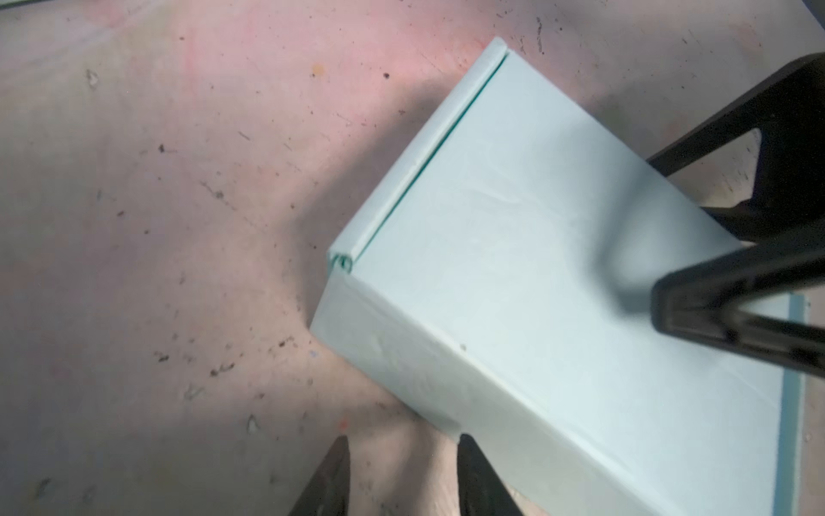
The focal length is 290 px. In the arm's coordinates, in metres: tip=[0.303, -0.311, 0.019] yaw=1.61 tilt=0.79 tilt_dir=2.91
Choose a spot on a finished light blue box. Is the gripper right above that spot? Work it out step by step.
Finished light blue box: pixel (505, 250)
Going straight down, the gripper lands at: (391, 443)
Gap right in the image: about 0.024 m
Gap up in the image: about 0.055 m
Image right, in the arm's axes = (cos(yaw), sin(yaw)) = (cos(1.61), sin(1.61)) = (-0.039, 0.999)
Image up, in the arm's axes = (-sin(yaw), cos(yaw)) = (-0.999, -0.039)
Move = gap right * image right + gap up * image up = 0.024 * (-0.039, 0.999) + 0.055 * (-0.999, -0.039) = (-0.056, 0.022) m
New position = tip + move = (0.303, -0.311) + (-0.056, 0.022) = (0.247, -0.289) m
Length of the move = sqrt((-0.056)^2 + 0.022^2) = 0.060 m
Lined up (within 0.02 m)? 0.060 >= 0.02, so no
